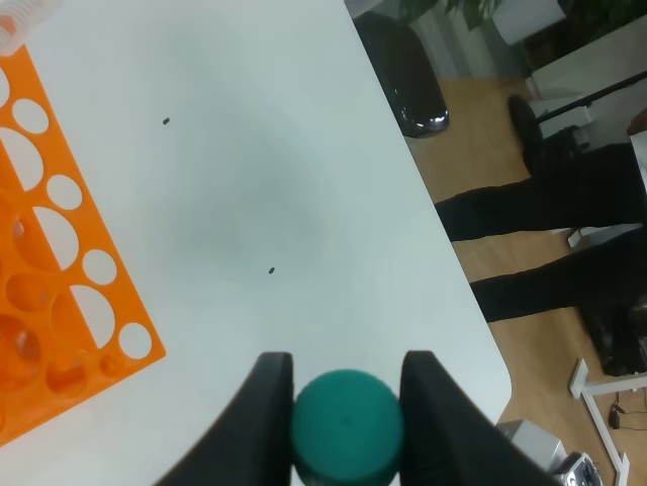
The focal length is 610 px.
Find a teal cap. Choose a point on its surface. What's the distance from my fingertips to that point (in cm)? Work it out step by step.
Where the fingertips would meet: at (345, 396), depth ≈ 12.4 cm
Teal cap: at (347, 426), depth ≈ 10.6 cm
Forward = object depth - fingertip depth = 10.6 - 12.4 = -1.8 cm
Right of the fingertips ≈ 0.0 cm
Down from the fingertips ≈ 0.1 cm
Straight-line distance = √(forward² + right² + down²) = √((-1.8)² + 0.0² + 0.1²) = 1.8 cm
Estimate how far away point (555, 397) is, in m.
2.774
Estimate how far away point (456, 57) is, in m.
3.258
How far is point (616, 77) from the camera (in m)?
3.738
